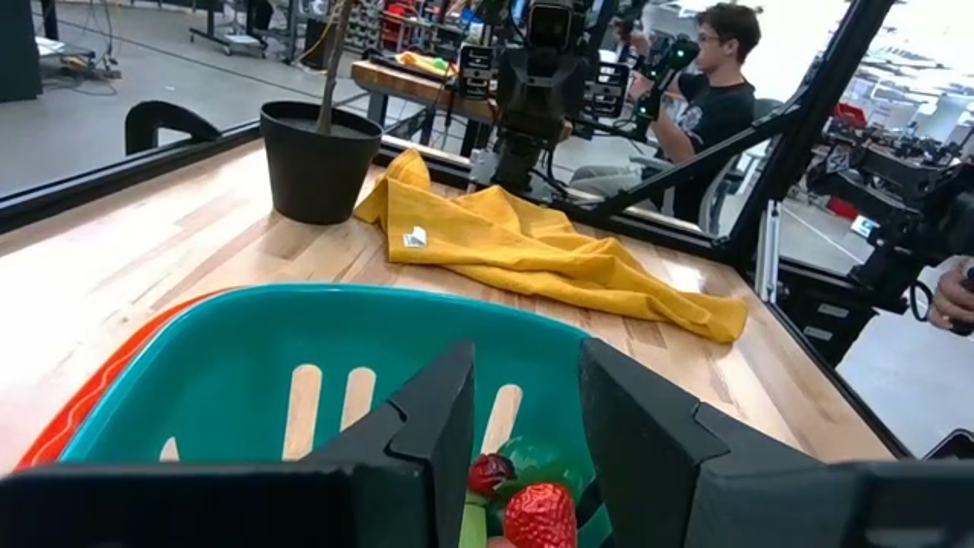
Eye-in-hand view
From the viewpoint of this photo, the red strawberry @ (539, 515) is 8.0 inches away.
The arm's lateral step to align the jaws with the red strawberry @ (539, 515) is 0.4 inches to the right.
For the jaws to reach the basket @ (265, 370), they need to travel 4.6 inches to the left, 2.5 inches down and 4.2 inches forward.
On the wrist cam picture, the red strawberry @ (539, 515) is away from where the fingers aim, vertically, by 4.2 inches down.
